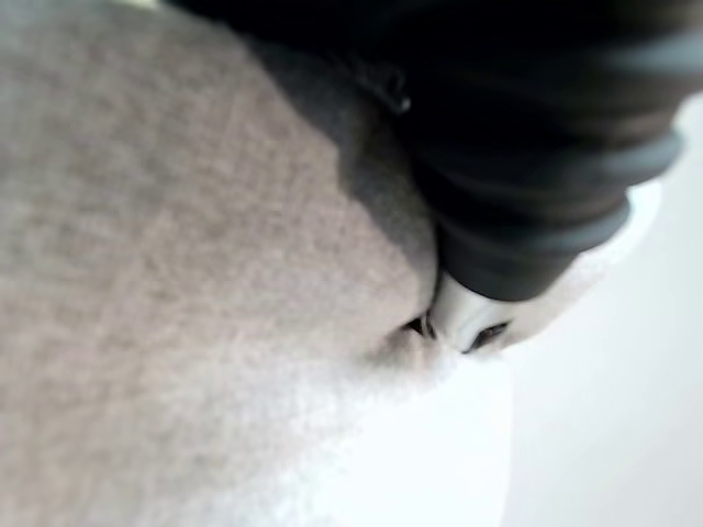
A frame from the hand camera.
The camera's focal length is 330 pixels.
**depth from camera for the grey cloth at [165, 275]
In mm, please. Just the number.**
54

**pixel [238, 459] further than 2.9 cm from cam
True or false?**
true

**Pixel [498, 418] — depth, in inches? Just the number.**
4.4

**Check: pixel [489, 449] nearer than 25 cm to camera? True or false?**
true

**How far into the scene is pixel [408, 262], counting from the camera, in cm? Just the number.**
7.7

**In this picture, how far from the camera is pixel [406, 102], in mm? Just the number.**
69

